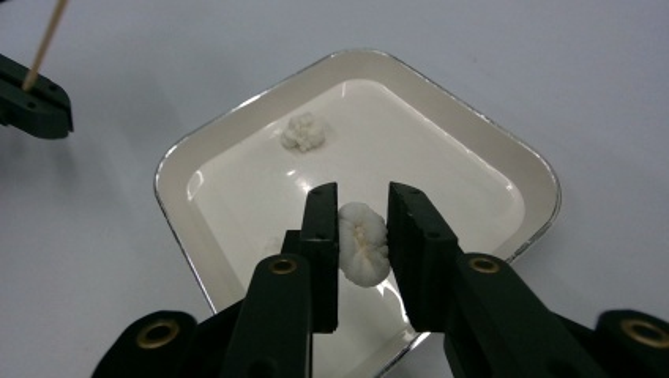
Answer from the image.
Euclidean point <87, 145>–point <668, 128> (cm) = 33.1
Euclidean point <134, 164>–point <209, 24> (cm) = 14.7
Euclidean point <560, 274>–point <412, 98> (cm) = 11.4
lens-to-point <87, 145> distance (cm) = 22.0
